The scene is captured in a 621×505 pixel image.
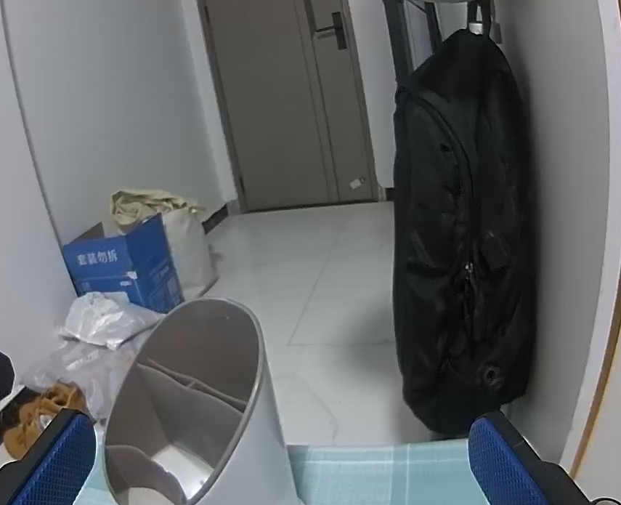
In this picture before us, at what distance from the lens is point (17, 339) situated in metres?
1.11

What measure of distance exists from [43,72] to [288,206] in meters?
1.66

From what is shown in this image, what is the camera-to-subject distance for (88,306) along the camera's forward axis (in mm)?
1267

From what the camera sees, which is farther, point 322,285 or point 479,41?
point 322,285

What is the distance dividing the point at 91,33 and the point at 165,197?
785mm

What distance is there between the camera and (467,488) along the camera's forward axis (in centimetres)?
28.9

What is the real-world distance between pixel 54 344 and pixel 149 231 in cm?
49.4

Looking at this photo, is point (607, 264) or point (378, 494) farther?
point (378, 494)

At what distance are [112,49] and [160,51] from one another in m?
0.42

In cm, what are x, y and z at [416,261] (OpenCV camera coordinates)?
(10.6, 0.9, 43.8)

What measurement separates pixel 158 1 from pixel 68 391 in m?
1.96

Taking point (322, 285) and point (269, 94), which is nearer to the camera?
point (322, 285)

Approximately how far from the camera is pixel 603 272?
0.25 m

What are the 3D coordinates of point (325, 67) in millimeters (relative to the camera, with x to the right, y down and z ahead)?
(91, -1011, 2301)

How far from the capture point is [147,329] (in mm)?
1256

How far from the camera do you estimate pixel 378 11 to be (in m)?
2.12

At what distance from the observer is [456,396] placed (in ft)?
1.51

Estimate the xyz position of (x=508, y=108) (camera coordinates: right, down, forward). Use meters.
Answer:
(0.191, -0.140, 0.388)

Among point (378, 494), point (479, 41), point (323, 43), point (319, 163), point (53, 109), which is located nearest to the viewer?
point (378, 494)

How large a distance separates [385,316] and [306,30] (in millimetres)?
1676

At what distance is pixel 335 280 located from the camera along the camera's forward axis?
1664 mm

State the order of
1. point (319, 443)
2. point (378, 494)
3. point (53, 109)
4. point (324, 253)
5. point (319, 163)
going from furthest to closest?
point (319, 163) > point (324, 253) > point (53, 109) > point (319, 443) > point (378, 494)

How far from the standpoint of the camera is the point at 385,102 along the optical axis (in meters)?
2.31
